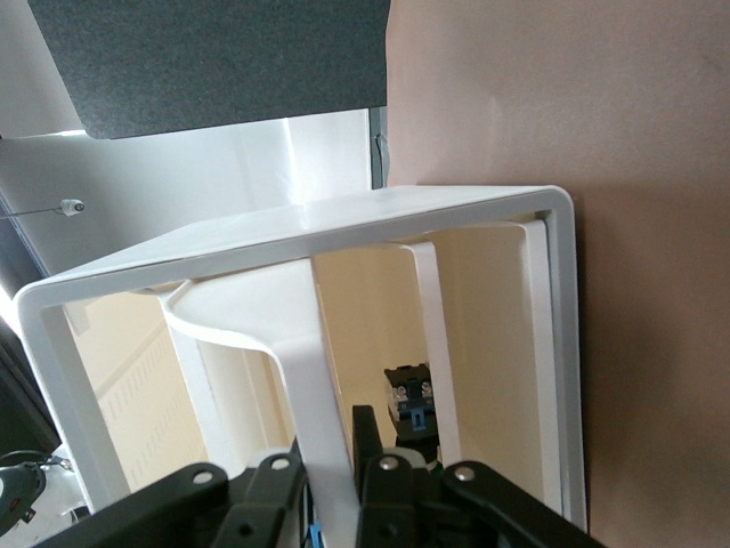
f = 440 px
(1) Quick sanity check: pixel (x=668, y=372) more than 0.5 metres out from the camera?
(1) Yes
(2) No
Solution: (2)
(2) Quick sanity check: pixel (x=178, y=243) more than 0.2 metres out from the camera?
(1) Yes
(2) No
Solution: (1)
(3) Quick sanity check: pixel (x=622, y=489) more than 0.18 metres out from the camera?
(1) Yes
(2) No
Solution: (1)
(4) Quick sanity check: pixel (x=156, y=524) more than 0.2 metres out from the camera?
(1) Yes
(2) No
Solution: (2)
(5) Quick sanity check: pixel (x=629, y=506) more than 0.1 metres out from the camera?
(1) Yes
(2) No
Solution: (1)
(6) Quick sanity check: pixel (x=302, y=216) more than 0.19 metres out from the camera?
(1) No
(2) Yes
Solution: (2)
